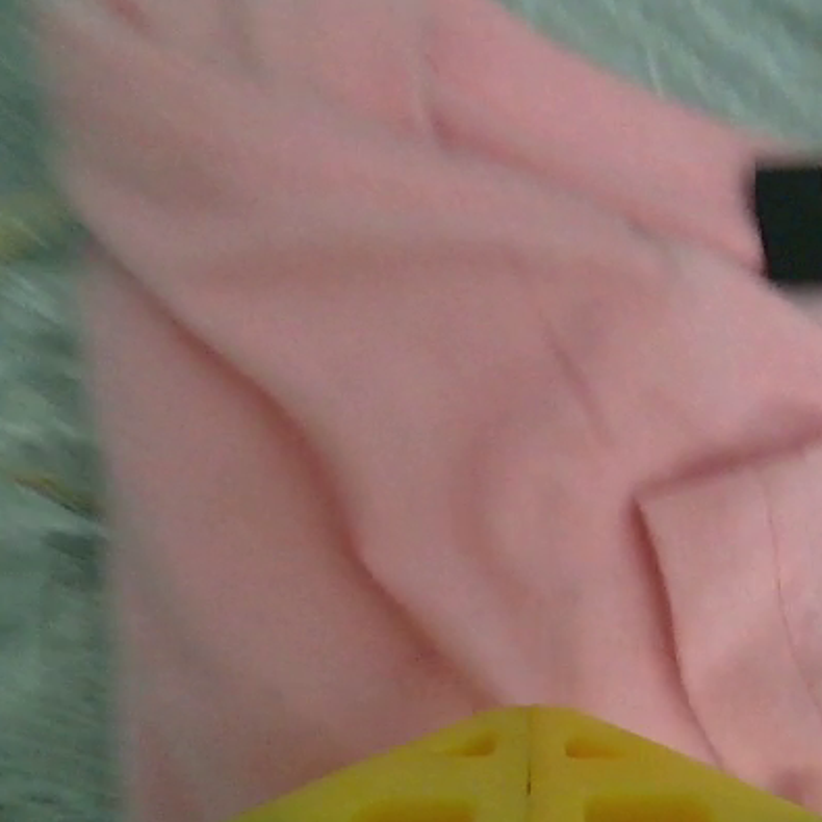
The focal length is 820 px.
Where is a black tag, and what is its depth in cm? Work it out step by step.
Location: (800, 236)
Endpoints: (788, 167), (813, 288)
Size in pixels = √((813 - 788)² + (288 - 167)²) = 124 px
Physical size ≈ 2.0 cm
Depth = focal length · physical size / size in pixels = 820 · 2.0 / 124 = 13.2 cm
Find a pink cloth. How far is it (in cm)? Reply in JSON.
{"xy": [475, 429], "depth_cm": 11.0}
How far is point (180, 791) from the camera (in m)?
0.097
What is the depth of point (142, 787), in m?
0.095
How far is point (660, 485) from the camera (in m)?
0.118
